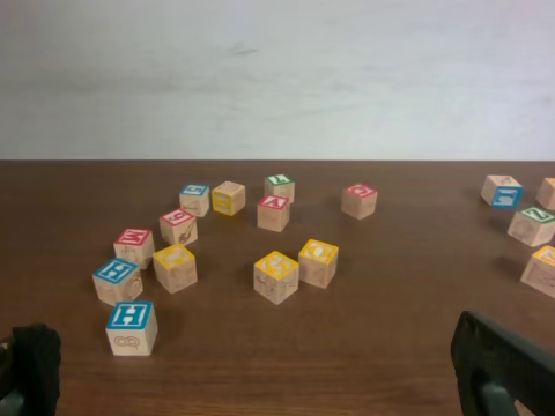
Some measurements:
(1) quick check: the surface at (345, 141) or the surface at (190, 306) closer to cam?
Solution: surface at (190, 306)
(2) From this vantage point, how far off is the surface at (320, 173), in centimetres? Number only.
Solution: 58.9
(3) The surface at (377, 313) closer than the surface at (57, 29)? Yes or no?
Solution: Yes
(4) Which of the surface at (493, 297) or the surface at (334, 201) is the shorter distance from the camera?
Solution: surface at (493, 297)
